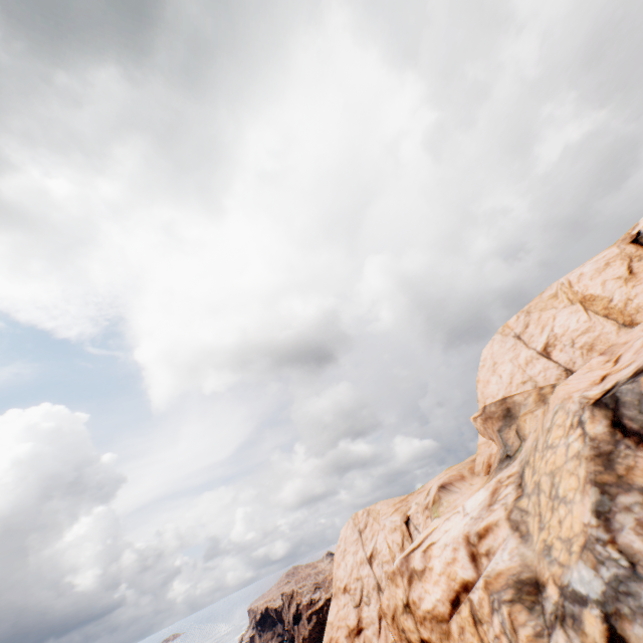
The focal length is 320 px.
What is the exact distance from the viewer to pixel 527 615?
11742 millimetres

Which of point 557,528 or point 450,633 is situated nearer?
point 557,528

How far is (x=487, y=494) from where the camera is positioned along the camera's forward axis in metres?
17.5

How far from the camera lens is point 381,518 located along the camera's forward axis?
44.3 meters

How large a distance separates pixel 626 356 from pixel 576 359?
65.7 feet

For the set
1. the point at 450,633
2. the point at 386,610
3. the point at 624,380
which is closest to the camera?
the point at 624,380

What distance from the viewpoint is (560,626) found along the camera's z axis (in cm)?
1049

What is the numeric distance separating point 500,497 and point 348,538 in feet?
151

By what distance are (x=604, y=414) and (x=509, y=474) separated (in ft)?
24.0

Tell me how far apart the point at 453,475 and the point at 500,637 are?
2629 centimetres

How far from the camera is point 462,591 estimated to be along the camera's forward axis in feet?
51.2

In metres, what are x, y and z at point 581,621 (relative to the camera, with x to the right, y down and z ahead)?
(7.98, 9.22, 9.88)

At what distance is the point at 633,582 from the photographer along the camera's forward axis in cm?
905

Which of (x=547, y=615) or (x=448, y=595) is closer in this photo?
(x=547, y=615)

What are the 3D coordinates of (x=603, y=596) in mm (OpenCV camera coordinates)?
(8327, 8120, 9500)

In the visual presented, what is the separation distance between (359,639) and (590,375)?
51.2 metres

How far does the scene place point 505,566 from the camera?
44.0ft

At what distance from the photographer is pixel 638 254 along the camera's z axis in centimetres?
2472

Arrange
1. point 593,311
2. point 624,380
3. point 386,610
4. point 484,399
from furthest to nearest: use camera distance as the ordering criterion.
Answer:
point 484,399
point 593,311
point 386,610
point 624,380

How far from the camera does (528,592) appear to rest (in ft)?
40.1

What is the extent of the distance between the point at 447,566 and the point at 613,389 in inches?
466

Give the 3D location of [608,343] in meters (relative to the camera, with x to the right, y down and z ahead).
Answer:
(24.09, 1.81, 27.00)

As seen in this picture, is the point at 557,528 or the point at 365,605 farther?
the point at 365,605
